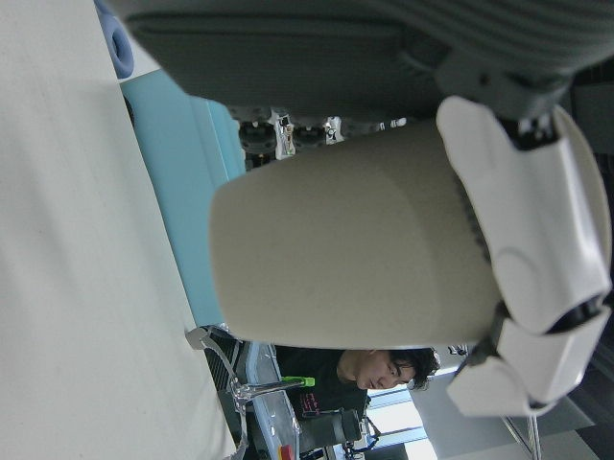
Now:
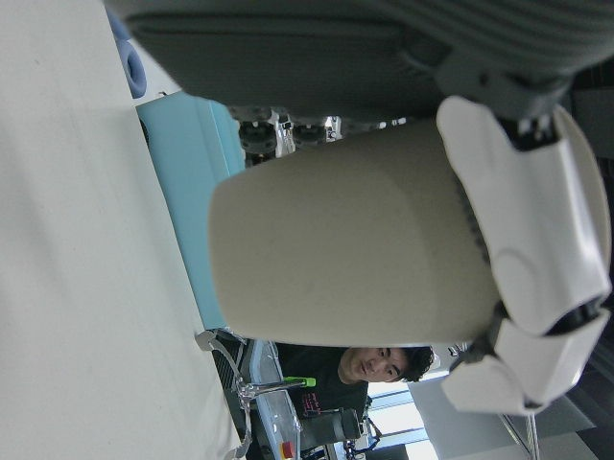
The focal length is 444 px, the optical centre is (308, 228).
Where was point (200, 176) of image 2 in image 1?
[190, 160]
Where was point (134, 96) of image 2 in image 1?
[120, 75]
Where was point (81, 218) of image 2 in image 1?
[50, 197]
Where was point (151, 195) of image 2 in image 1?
[136, 180]
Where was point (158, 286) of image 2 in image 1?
[144, 278]
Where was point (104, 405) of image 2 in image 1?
[75, 412]
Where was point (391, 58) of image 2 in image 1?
on the gripper
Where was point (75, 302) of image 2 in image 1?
[40, 293]
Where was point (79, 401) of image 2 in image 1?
[43, 407]
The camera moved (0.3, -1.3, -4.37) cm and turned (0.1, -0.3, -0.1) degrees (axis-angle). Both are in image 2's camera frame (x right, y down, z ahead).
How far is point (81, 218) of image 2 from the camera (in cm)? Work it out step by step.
Match in image 1: (50, 197)
Lens distortion: small
Without the rotation = (50, 197) rotated by (-0.1, 0.3, 0.1) degrees = (53, 197)
Parallax in x = 53 - 81 = -28 px
Pixels from centre = 53 - 308 = -255 px
Depth = (focal length · move right - pixels from centre · move ahead) / parallax = (444 · 0.3 - (-255) · (-4.37)) / (-28) = (133.2 - 1114.35) / (-28) = -981.15 / (-28) = 35.0 cm
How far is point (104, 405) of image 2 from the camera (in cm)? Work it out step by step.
Match in image 1: (75, 412)
Lens distortion: small
Without the rotation = (75, 412) rotated by (-0.1, 0.3, 0.1) degrees = (77, 412)
Parallax in x = 77 - 104 = -27 px
Pixels from centre = 77 - 308 = -231 px
Depth = (focal length · move right - pixels from centre · move ahead) / parallax = (444 · 0.3 - (-231) · (-4.37)) / (-27) = (133.2 - 1009.47) / (-27) = -876.27 / (-27) = 32.5 cm
